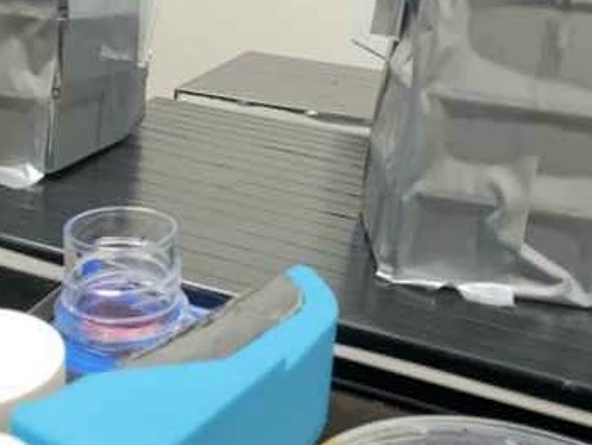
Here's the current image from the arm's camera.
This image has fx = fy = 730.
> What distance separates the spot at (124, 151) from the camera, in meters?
About 0.384 m
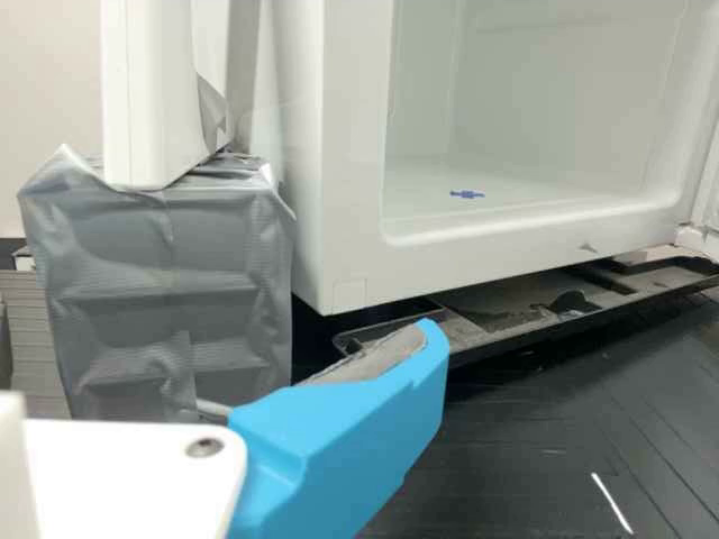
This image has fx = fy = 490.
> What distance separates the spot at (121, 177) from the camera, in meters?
About 0.168 m
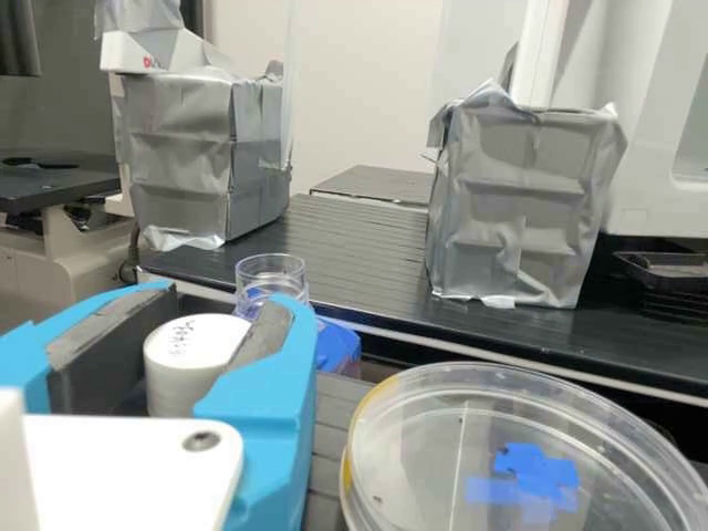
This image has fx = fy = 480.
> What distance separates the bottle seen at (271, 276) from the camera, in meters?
About 0.225 m
